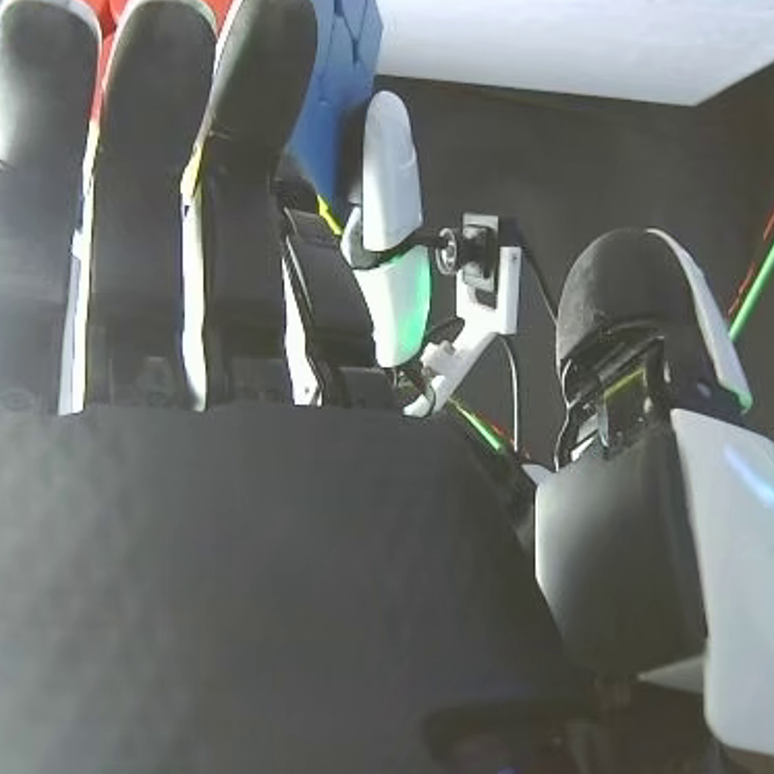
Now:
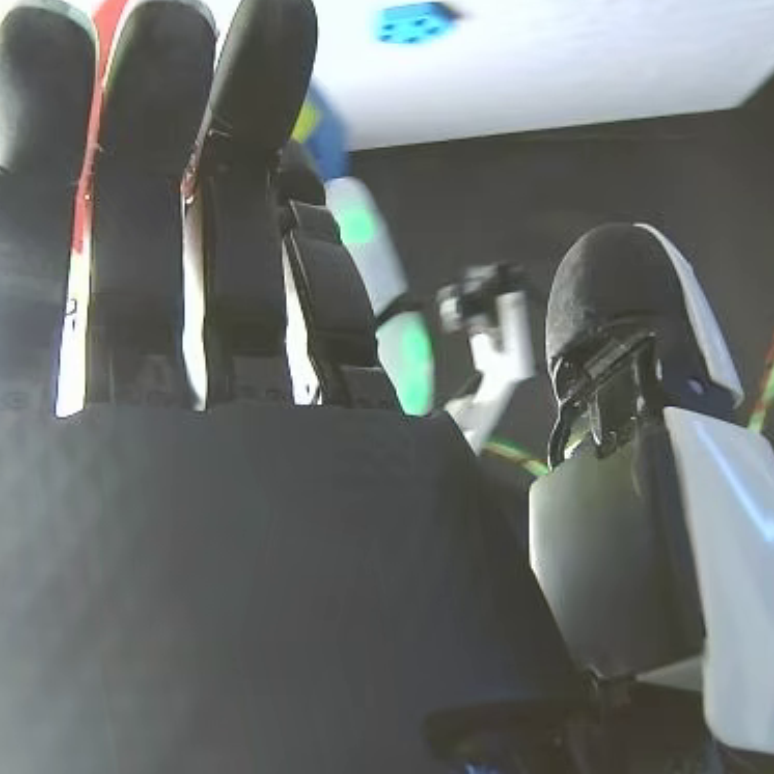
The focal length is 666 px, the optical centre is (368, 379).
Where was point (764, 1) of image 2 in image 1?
[759, 12]
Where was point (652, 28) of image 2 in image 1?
[649, 13]
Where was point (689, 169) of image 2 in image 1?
[639, 156]
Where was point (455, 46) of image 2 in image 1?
out of view
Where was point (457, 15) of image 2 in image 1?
out of view
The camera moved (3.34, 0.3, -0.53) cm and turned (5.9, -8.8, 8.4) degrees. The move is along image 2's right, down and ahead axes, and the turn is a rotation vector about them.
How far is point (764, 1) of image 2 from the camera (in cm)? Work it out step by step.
Match in image 1: (759, 12)
Lens distortion: too large to triangulate
Depth ≈ 42.3 cm
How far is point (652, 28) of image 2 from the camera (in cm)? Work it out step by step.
Match in image 1: (649, 13)
Lens distortion: too large to triangulate
Depth ≈ 46.7 cm
